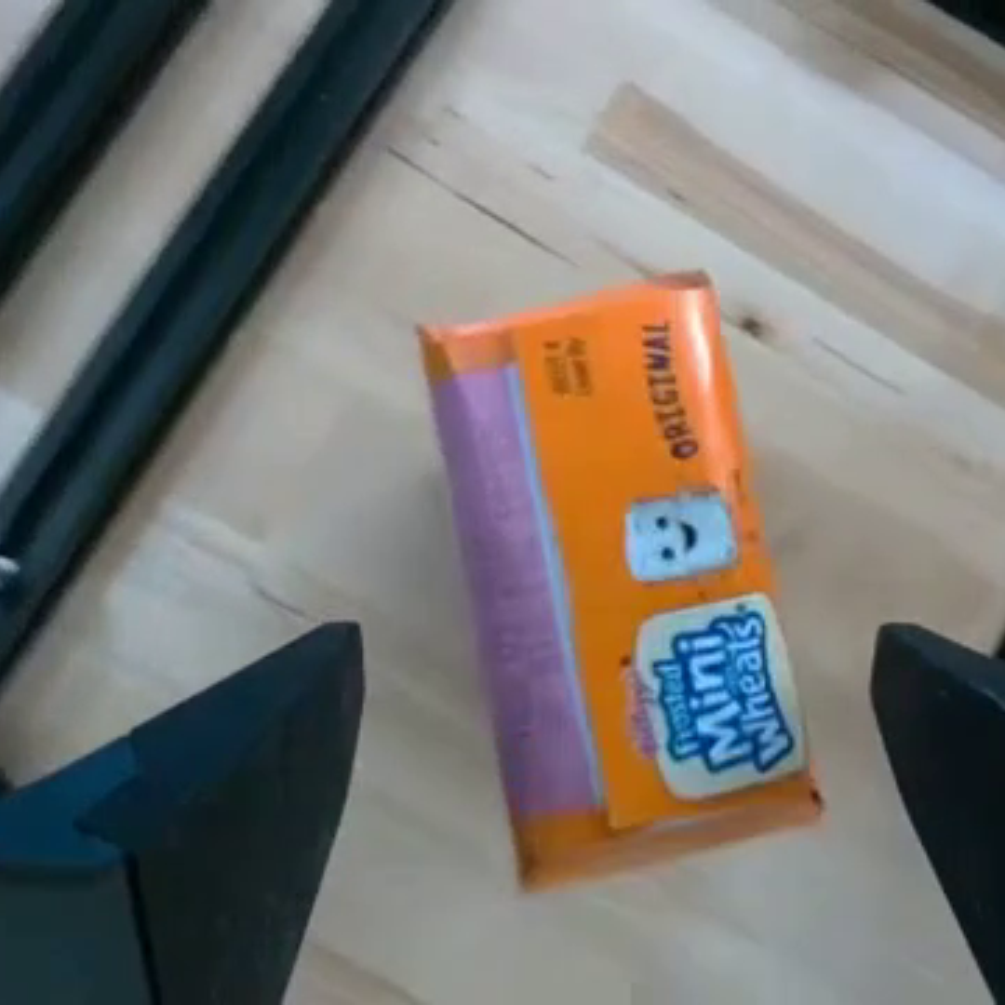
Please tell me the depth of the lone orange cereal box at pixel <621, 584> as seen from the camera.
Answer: Approximately 4 in.
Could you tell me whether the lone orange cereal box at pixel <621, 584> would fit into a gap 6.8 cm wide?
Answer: Yep.
